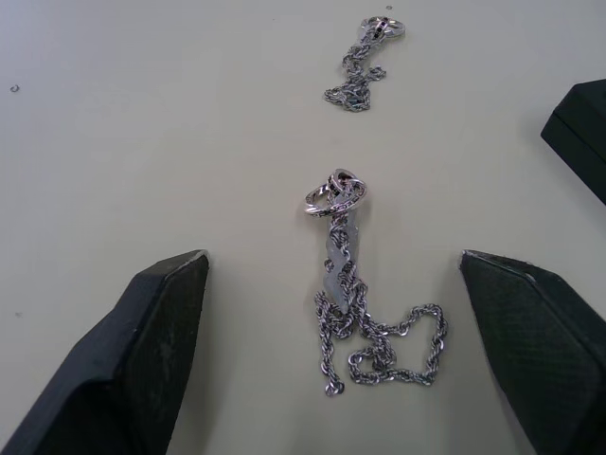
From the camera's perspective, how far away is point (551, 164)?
0.123 m

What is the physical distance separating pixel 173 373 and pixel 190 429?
2.0 cm

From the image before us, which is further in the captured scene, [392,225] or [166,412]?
[392,225]

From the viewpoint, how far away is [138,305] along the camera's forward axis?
66 millimetres

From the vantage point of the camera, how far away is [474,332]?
3.70 inches

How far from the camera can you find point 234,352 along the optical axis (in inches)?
3.64

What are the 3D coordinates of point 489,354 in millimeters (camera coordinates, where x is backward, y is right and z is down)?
(-85, 43, 29)

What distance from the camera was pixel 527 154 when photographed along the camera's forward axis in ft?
0.407

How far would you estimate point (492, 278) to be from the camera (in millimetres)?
83

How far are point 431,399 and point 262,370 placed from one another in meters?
0.040

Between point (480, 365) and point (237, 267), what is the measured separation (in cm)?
6.6

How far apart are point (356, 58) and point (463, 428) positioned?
0.131m

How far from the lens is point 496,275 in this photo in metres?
0.082

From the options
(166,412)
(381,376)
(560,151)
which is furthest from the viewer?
(560,151)

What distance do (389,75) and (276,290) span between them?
100 mm

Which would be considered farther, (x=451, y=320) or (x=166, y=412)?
(x=451, y=320)

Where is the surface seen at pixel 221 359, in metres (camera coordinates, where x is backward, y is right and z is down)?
(-0.092, -0.020, 0.033)

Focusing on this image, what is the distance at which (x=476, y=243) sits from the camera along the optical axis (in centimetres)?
10.5

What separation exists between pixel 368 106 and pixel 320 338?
8.9 centimetres

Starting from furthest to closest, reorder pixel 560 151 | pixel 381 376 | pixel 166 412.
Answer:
1. pixel 560 151
2. pixel 381 376
3. pixel 166 412

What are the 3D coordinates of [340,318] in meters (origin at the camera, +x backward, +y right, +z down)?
(-0.093, 0.009, 0.023)

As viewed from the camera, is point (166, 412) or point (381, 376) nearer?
point (166, 412)

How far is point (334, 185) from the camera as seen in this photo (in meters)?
0.106
